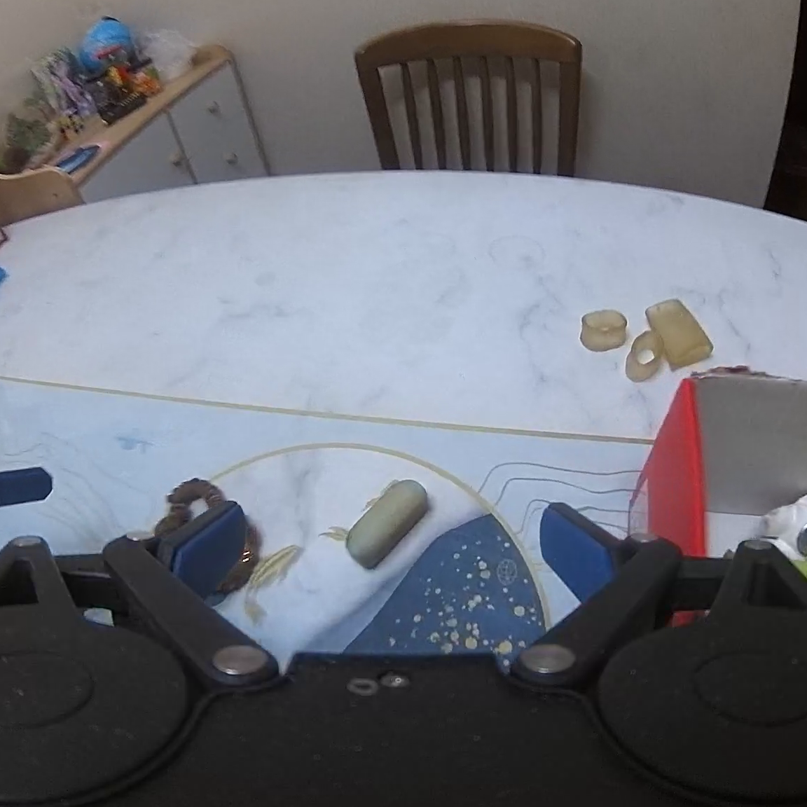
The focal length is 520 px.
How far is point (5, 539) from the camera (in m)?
0.302
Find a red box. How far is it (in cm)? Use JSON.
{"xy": [674, 485], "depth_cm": 17.6}
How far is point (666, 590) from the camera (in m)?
0.077
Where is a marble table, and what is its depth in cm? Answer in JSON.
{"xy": [373, 274], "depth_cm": 41.1}
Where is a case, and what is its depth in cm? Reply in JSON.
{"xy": [388, 523], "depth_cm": 25.9}
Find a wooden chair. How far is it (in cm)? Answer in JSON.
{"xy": [467, 99], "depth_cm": 98.1}
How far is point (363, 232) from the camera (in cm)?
45.1
